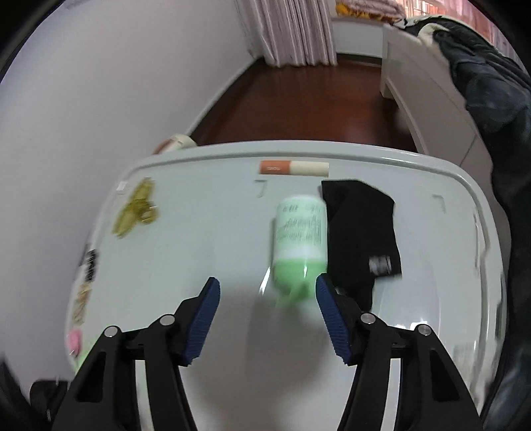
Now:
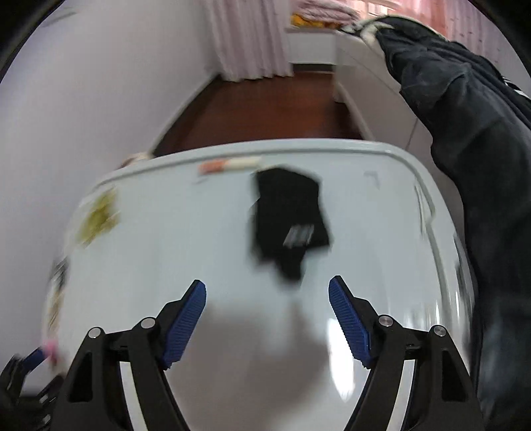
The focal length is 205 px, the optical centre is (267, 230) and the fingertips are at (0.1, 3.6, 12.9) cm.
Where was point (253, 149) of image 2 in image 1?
[318, 150]
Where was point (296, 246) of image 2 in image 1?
[381, 273]
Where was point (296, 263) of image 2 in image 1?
[369, 289]
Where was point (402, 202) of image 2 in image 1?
[462, 231]
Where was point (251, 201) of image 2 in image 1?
[318, 210]
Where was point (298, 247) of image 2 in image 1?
[381, 274]
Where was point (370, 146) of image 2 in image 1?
[436, 164]
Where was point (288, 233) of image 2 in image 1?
[370, 259]
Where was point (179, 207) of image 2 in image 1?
[235, 206]
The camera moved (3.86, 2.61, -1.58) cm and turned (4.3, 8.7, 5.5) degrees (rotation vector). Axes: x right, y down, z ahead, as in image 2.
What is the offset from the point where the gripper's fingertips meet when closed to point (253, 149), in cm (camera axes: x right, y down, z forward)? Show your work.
In image 1: (318, 150)
Lens distortion: too large to triangulate
Depth by eye ≈ 26.4 cm
Right of the camera ≈ -1.9 cm
Down from the camera ≈ -11.1 cm
From the fingertips = (right, down, depth) - fingertips = (-1.9, -11.1, 26.4) - (0.1, 3.6, 12.9) = (-2.0, -14.7, 13.5) cm
Would the fingertips close on that exact spot? no
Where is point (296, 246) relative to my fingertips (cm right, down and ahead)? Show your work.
In image 1: (381, 273)
Lens distortion: too large to triangulate
Depth by eye ≈ 16.7 cm
Right of the camera = (x - centre x) · depth / focal length = (296 - 267) · 16.7 / 205 = 2.4 cm
Down from the camera = (y - centre y) · depth / focal length = (246 - 230) · 16.7 / 205 = 1.3 cm
From the fingertips = (right, down, depth) - fingertips = (2.4, 1.3, 16.7) - (0.1, 3.6, 12.9) = (2.3, -2.3, 3.8) cm
Would the fingertips close on that exact spot? no
